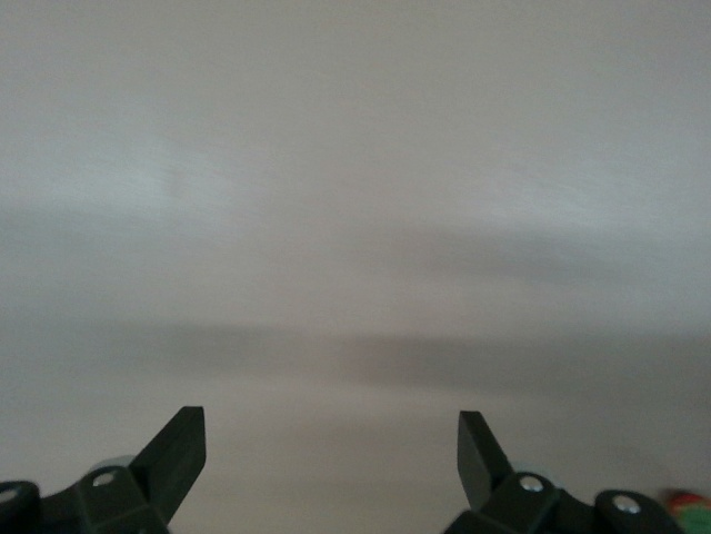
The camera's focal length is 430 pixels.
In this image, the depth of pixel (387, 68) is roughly 0.28 m.
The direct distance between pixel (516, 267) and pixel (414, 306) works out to 0.07 m.
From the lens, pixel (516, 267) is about 0.29 m away.
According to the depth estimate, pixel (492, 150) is 0.28 m from the camera.
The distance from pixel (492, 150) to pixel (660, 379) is 0.21 m.
